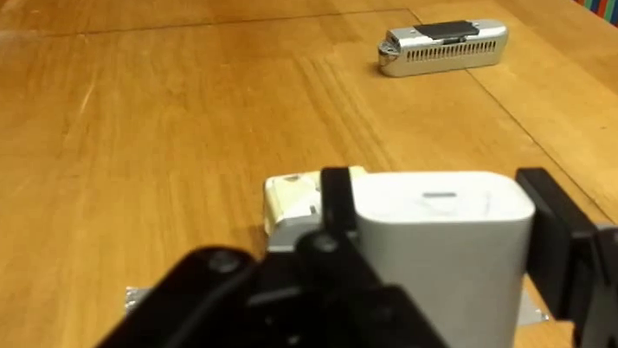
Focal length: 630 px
camera distance the spot at pixel (x=435, y=29) minus the adaptor near (x=442, y=272) (inches)	10.1
closer to camera (the spot at pixel (x=415, y=10) vs the spot at pixel (x=260, y=62))	spot at pixel (x=260, y=62)
camera depth of the spot at pixel (x=146, y=332) (inches)	3.9
the spot at pixel (x=107, y=255) z distance from camera (inches)	10.4
farthest of the spot at pixel (x=163, y=330) and the spot at pixel (x=524, y=134)	spot at pixel (x=524, y=134)
direct distance the spot at pixel (x=107, y=255)–the adaptor near (x=442, y=272) (inches)	6.4
